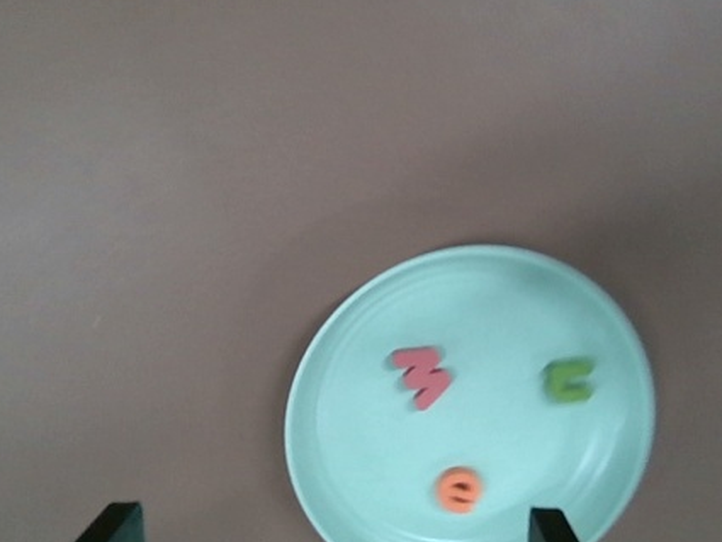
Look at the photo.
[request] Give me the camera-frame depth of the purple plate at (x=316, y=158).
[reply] not in frame
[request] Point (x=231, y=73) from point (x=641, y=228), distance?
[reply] around 23.3 cm
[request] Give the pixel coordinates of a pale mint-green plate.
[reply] (x=347, y=485)
